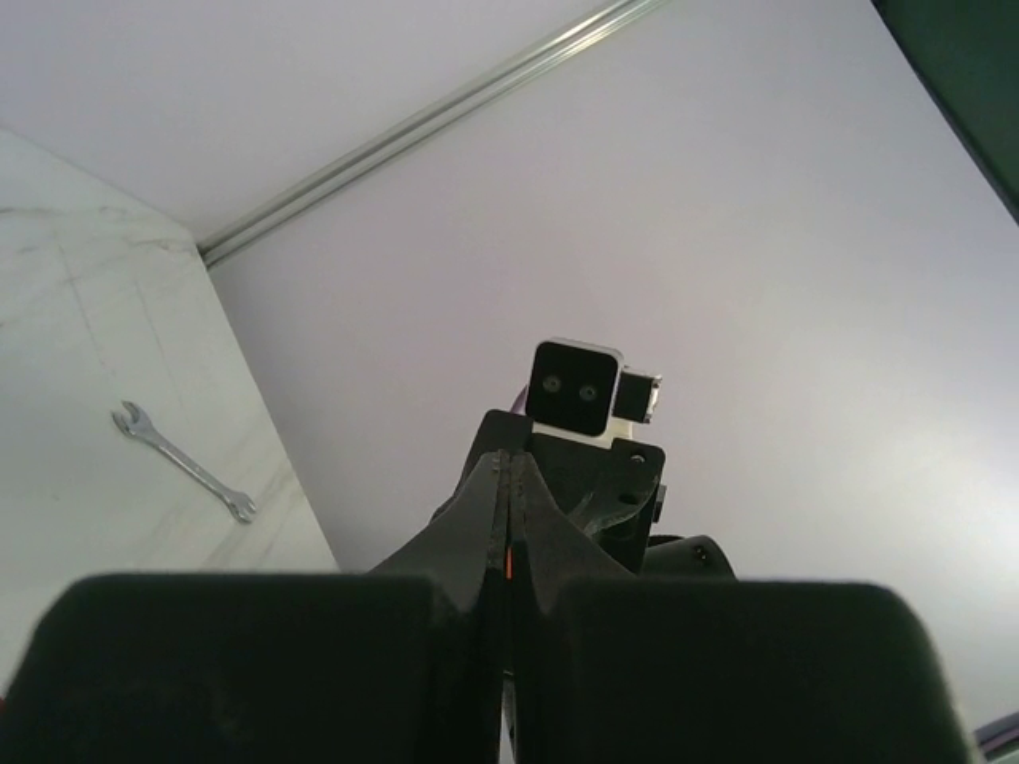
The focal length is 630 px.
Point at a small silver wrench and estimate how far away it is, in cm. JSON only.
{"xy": [136, 425], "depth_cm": 53.4}
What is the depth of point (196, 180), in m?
0.774
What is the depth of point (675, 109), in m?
0.839
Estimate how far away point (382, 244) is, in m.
0.867
